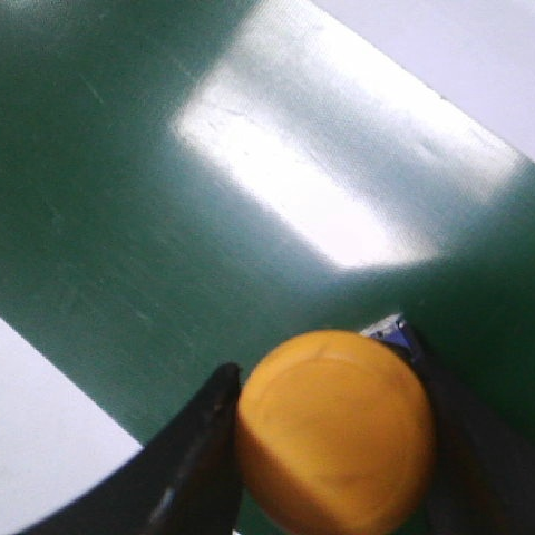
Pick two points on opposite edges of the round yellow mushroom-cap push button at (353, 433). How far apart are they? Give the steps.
True size ≈ 3.3 cm
Endpoints: (236, 433), (434, 433)
Apparent size = 434 - 236 = 198 px
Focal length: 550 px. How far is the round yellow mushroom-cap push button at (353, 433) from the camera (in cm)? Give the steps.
Distance from the camera = focal length · true size / apparent size = 550 · 3.3 / 198 = 9.2 cm
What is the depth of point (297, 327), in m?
0.18
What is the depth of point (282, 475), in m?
0.09
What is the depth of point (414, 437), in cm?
9.0
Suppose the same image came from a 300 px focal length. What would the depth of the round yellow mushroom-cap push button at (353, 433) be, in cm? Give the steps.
Distance from the camera = focal length · true size / apparent size = 300 · 3.3 / 198 = 5.0 cm
